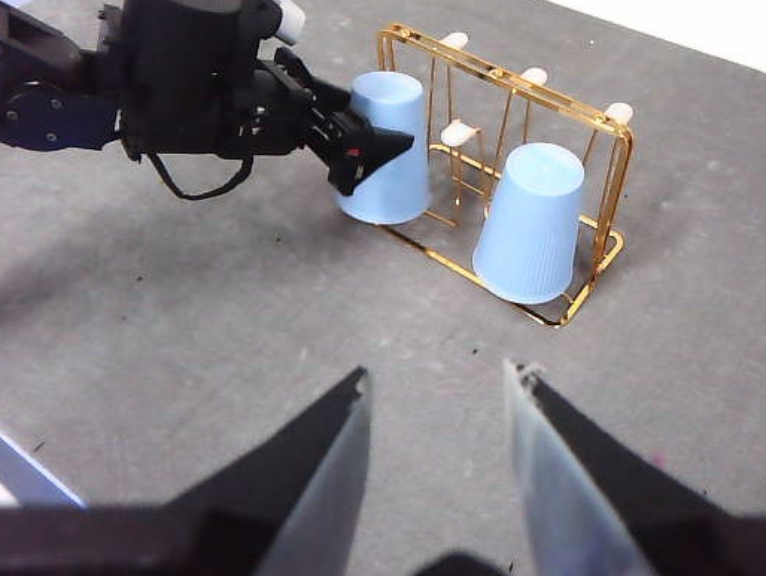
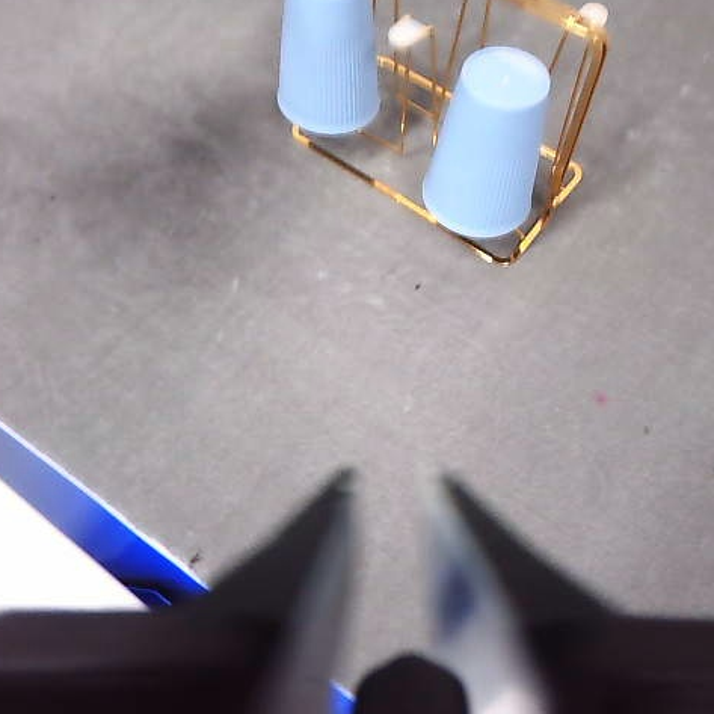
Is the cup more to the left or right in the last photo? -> right
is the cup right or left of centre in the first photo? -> right
